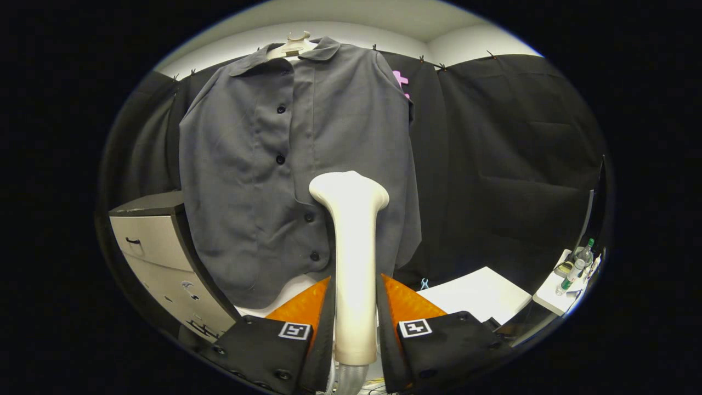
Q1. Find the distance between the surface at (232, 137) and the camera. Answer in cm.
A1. Approximately 22.1 cm.

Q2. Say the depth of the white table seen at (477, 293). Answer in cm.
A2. Approximately 47.6 cm.

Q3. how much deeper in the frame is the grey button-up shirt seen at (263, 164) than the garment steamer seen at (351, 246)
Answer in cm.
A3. Approximately 9.7 cm.

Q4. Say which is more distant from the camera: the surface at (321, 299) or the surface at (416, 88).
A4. The surface at (416, 88).

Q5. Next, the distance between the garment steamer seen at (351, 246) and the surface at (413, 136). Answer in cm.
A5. Approximately 96.1 cm.

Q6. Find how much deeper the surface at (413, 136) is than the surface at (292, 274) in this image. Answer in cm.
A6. Approximately 63.3 cm.

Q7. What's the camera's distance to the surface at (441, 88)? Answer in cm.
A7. Approximately 88.1 cm.

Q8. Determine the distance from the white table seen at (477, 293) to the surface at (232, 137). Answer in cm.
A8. Approximately 86.6 cm.

